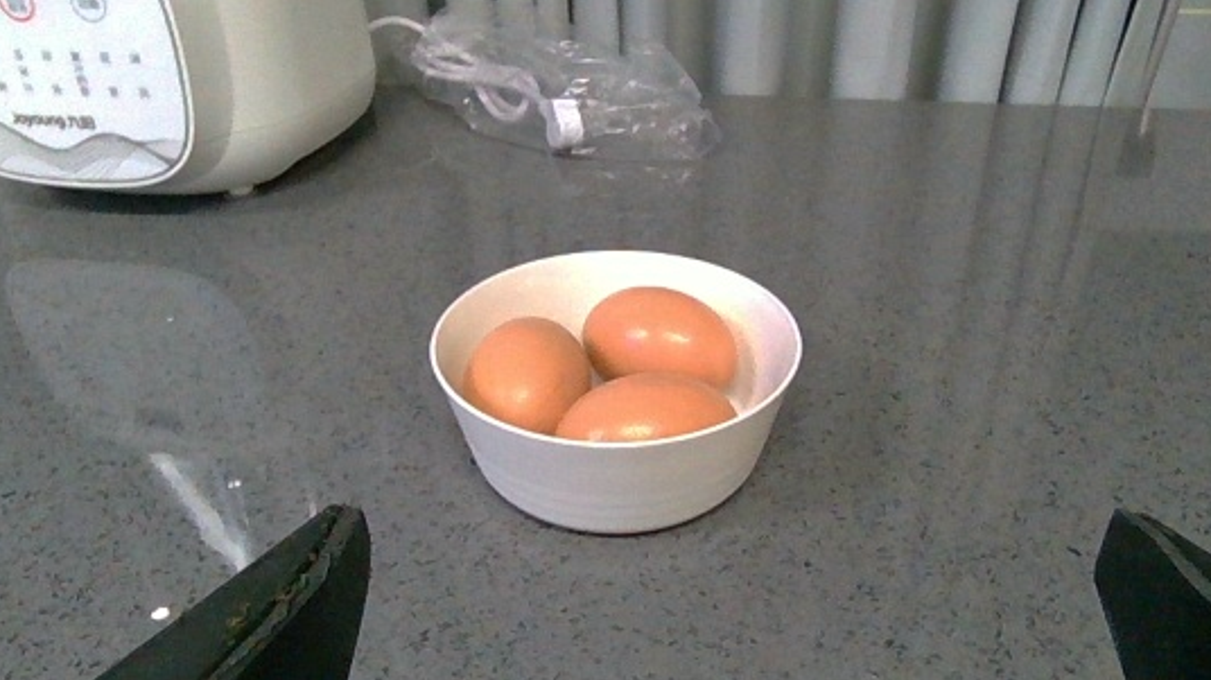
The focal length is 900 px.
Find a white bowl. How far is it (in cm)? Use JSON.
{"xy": [570, 482], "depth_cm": 25.5}
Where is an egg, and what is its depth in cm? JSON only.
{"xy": [636, 407], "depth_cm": 26.2}
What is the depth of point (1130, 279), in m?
0.433
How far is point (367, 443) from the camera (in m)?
0.317
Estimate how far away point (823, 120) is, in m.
0.642
